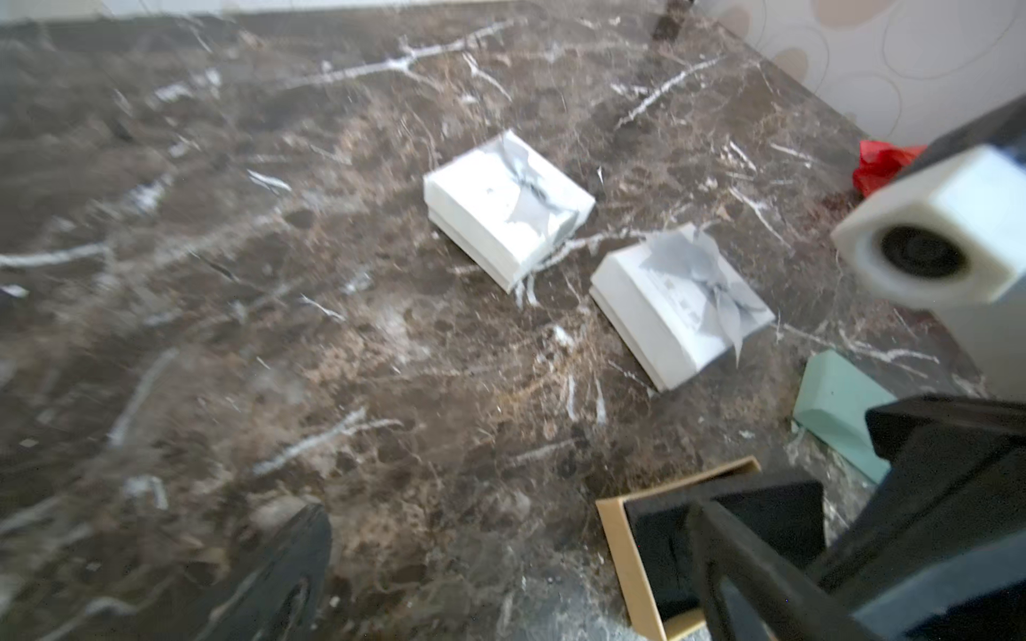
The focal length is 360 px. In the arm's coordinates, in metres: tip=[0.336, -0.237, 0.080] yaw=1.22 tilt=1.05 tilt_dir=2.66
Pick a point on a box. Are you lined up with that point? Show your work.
Box: pixel (489, 210)
Spot straight below the gripper: (473, 536)
Gap right in the image ≈ -0.003 m
Gap up in the image ≈ 0.144 m
Image right, in the arm's axes = (cos(yaw), sin(yaw)) = (cos(1.22), sin(1.22)) = (0.344, 0.939)
Image up, in the arm's axes = (-sin(yaw), cos(yaw)) = (-0.939, 0.344)
Move = gap right × image right + gap up × image up = -0.003 × (0.344, 0.939) + 0.144 × (-0.939, 0.344) = (-0.136, 0.047) m
New position = tip + move = (0.336, -0.237) + (-0.136, 0.047) = (0.200, -0.190) m
Distance to move = √((-0.136)² + 0.047²) = 0.144 m
Lined up (within 0.02 m)? 0.144 ≥ 0.02, so no
